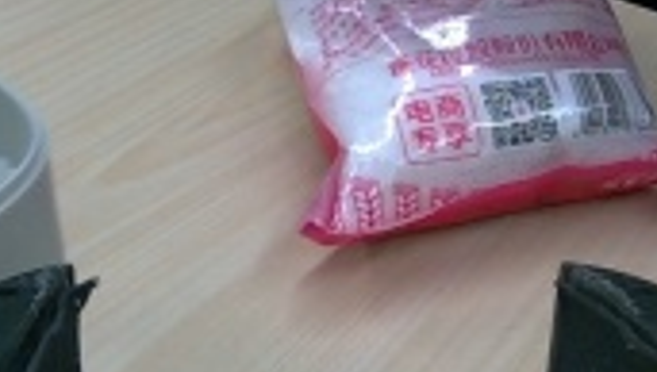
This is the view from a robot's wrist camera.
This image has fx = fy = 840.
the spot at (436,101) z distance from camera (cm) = 26.4
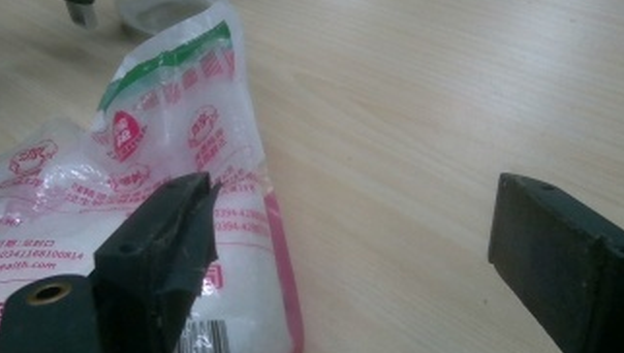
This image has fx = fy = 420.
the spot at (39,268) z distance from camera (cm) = 14.3
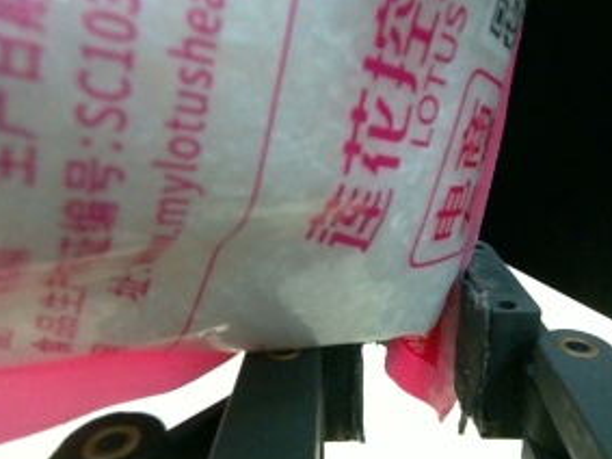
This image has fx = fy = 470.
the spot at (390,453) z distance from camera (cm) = 18.1
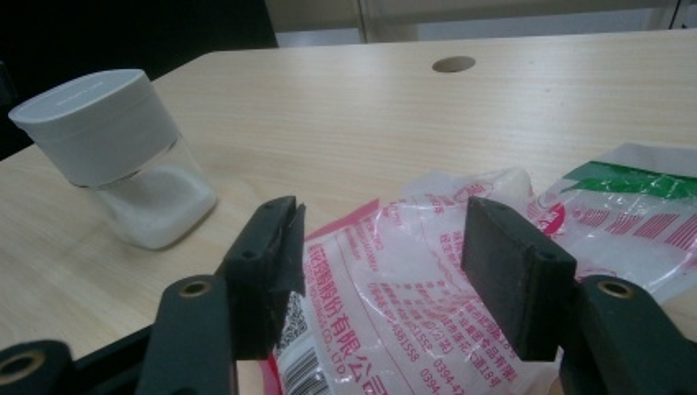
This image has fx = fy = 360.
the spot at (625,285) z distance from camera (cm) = 6.5
